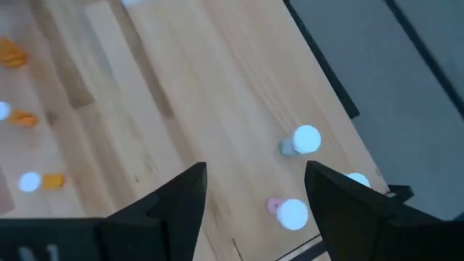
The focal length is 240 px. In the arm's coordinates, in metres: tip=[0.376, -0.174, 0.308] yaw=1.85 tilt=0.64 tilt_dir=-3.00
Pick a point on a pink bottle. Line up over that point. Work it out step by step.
Pink bottle: at (288, 212)
Going straight down, the gripper lands at: (230, 186)
Error right in the image ≈ 0.047 m
Error up in the image ≈ -0.025 m
Image right, in the arm's axes = (cos(yaw), sin(yaw)) = (cos(1.85), sin(1.85)) = (-0.276, 0.961)
Image up, in the arm's axes = (-sin(yaw), cos(yaw)) = (-0.961, -0.276)
Move = error right × image right + error up × image up = 0.047 × (-0.276, 0.961) + (-0.025) × (-0.961, -0.276) = (0.011, 0.052) m
New position = tip + move = (0.376, -0.174) + (0.011, 0.052) = (0.387, -0.122) m
Length of the move = √(0.011² + 0.052²) = 0.053 m
Lined up before the move (within 0.02 m)? 0.053 ≥ 0.02, so no
